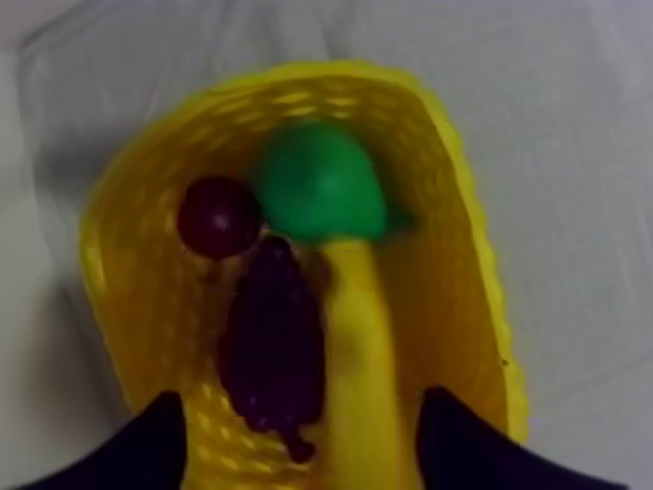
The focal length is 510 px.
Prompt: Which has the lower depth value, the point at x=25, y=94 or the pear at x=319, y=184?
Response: the pear at x=319, y=184

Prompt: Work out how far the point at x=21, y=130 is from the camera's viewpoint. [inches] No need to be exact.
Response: 14 in

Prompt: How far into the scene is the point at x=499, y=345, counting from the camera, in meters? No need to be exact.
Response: 0.23 m

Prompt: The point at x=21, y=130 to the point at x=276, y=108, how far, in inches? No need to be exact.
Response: 10 in

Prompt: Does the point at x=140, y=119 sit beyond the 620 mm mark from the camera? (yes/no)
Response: no

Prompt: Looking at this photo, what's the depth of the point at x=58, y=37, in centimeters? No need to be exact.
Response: 35 cm

